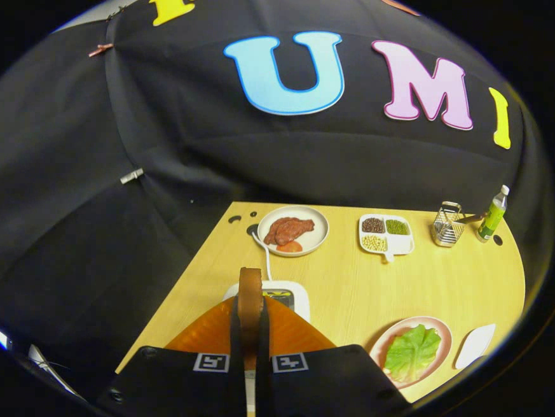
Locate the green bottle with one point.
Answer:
(493, 218)

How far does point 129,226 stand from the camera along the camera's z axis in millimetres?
609

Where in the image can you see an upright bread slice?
(249,298)

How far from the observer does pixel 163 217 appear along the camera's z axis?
761 millimetres

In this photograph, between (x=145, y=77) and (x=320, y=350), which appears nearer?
(x=320, y=350)

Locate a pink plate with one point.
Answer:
(442, 333)

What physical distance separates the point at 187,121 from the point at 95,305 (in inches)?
31.56

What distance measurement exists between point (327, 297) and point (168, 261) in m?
0.681

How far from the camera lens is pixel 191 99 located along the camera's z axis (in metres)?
0.531

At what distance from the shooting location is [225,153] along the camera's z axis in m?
0.661

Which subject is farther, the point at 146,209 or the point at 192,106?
the point at 146,209

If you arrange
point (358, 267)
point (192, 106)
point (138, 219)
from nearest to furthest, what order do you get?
1. point (358, 267)
2. point (192, 106)
3. point (138, 219)

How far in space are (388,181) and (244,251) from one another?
1.685 ft

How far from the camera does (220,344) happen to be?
0.074 meters

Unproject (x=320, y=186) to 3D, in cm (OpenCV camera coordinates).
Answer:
(14.5, -8.3, 68.3)

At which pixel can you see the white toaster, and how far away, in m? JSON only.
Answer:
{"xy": [296, 298], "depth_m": 0.248}

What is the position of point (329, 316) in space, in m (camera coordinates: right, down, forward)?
(0.109, 0.239, 0.349)

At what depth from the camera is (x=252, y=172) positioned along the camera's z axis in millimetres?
700

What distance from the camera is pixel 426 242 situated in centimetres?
46.6

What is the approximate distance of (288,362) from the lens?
0.059m

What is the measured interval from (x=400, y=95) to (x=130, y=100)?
33.41 inches
